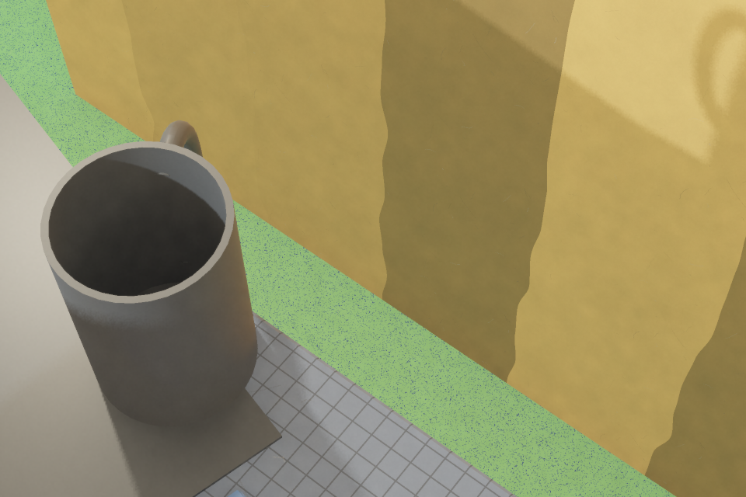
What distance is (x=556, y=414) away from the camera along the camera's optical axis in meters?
1.33

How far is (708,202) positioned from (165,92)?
654mm

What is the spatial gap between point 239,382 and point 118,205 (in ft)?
0.31

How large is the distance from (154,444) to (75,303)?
0.10 metres

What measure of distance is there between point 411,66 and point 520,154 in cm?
11.0

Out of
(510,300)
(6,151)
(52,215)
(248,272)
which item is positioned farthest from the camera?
(248,272)

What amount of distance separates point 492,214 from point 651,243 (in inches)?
6.54

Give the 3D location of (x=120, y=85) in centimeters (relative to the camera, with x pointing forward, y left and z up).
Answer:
(145.0, 27.3, 17.7)

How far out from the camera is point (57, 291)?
2.045 feet

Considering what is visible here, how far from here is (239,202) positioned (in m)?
1.47

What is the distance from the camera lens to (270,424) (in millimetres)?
587

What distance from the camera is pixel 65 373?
1.971 ft

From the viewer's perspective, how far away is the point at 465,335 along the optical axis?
52.68 inches

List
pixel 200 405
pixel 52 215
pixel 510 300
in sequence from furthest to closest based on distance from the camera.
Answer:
pixel 510 300 > pixel 200 405 > pixel 52 215

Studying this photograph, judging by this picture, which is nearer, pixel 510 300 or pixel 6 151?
pixel 6 151

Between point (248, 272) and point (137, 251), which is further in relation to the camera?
point (248, 272)

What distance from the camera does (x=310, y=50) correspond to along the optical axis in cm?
113.6

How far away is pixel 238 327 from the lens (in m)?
0.56

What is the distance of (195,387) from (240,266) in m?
0.06

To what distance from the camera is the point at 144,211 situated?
569 millimetres

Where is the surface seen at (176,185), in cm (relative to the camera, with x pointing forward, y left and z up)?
(55.1, 8.1, 2.6)

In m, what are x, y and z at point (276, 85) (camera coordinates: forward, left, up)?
(1.220, 0.088, 0.149)
